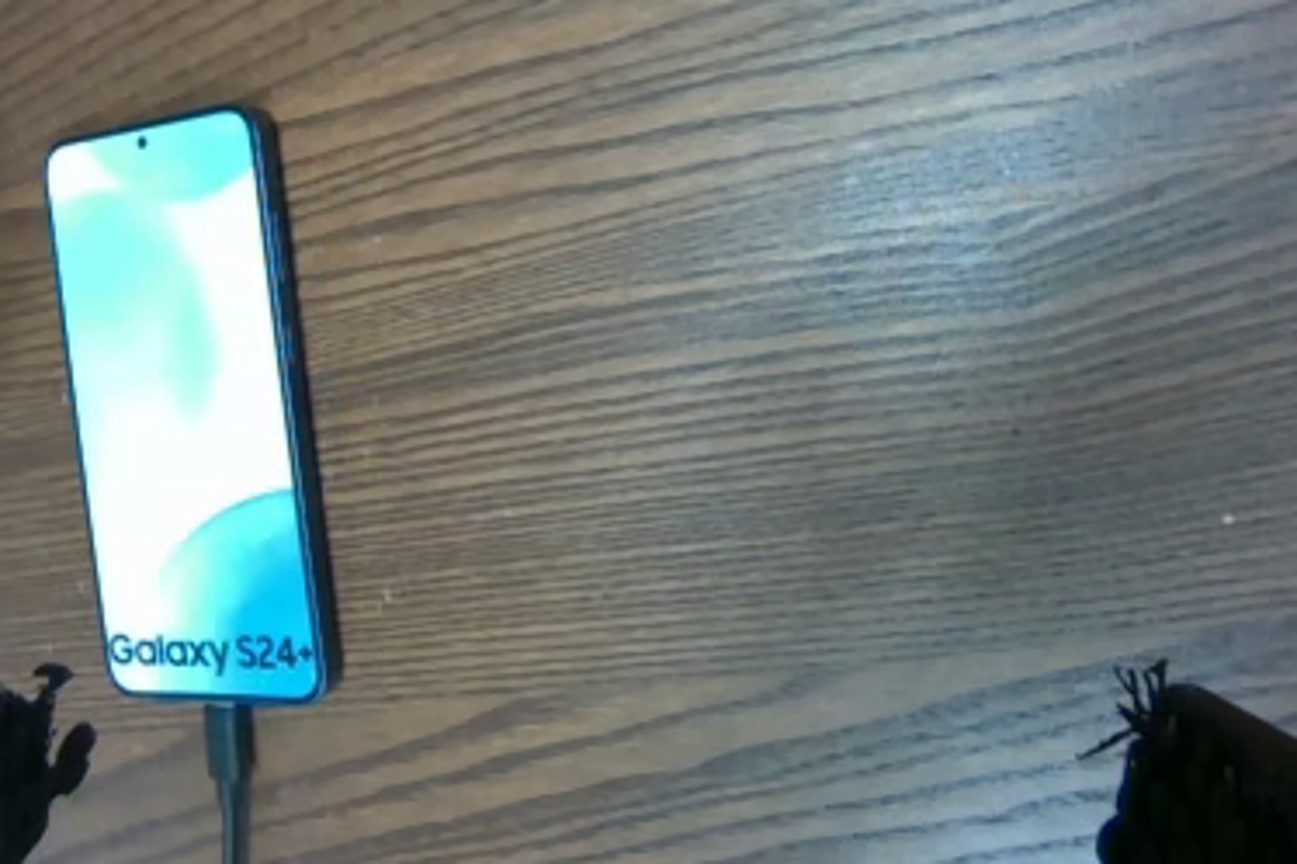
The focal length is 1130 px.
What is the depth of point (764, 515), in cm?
25.6
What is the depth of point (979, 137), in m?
0.23
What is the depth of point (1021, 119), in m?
0.23
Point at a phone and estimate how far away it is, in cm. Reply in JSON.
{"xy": [168, 209], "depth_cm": 29.8}
